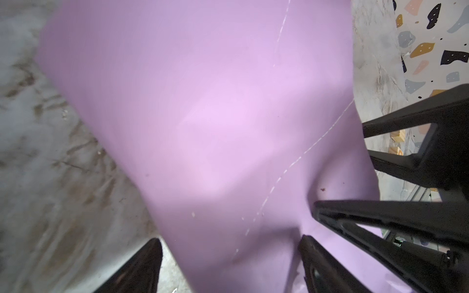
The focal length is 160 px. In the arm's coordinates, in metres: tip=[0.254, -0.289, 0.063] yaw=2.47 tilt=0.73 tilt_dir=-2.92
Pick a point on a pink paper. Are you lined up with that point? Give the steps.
Pink paper: pixel (207, 88)
Spot straight below the gripper: (198, 223)
Offset right in the picture: about -0.023 m (as if seen from straight overhead; perspective puts the point's pixel right of the landing spot)
Offset up in the picture: about 0.074 m
Picture right, in the arm's axes = (cos(yaw), sin(yaw)) = (cos(2.47), sin(2.47)) = (-0.783, 0.622)
Picture up, in the arm's axes = (-sin(yaw), cos(yaw)) = (-0.622, -0.783)
Move = offset right * picture right + offset up * picture up = -0.023 * (-0.783, 0.622) + 0.074 * (-0.622, -0.783) = (-0.028, -0.072) m
Goal = tip + move = (0.254, -0.289) + (-0.028, -0.072) = (0.226, -0.361) m
Distance to move = sqrt((-0.028)^2 + (-0.072)^2) = 0.077 m
Lined up (within 0.02 m)? 0.077 >= 0.02, so no
